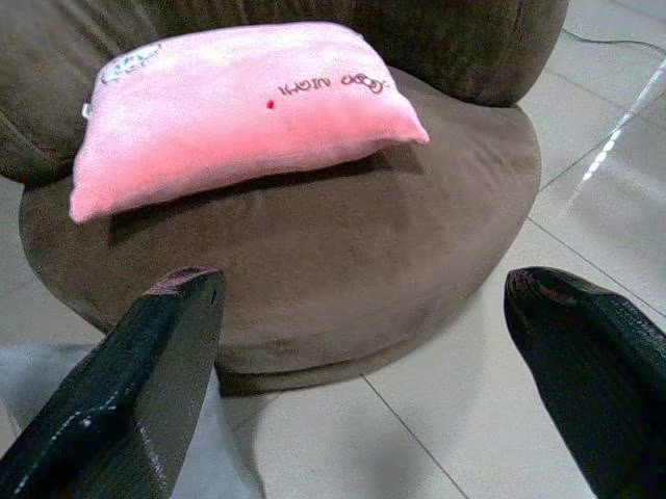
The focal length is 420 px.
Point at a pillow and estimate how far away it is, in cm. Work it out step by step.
Location: (234, 109)
Opposite edges: (83, 140), (388, 71)
Span in pixels = √((388 − 83)² + (140 − 71)²) = 313 px
Physical span ≈ 35.3 cm
Depth = focal length × physical span ÷ span in pixels = 420 × 35.3 ÷ 313 = 47.4 cm
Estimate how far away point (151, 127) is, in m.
0.450
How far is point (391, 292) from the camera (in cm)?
48.6
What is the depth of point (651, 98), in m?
1.182
